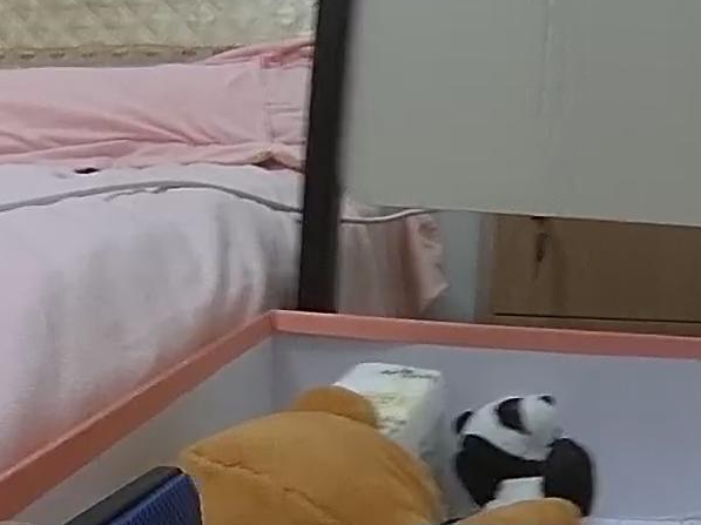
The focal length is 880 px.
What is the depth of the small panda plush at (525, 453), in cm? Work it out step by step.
Real size ≈ 7.1 cm
Opposite edges: (456, 451), (589, 455)
Size in the image = √((589 - 456)² + (455 - 451)²) = 133 px
Depth = focal length · real size / size in the image = 880 · 7.1 / 133 = 47.0 cm
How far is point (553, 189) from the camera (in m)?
0.547
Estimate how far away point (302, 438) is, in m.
0.311
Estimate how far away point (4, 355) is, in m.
0.265
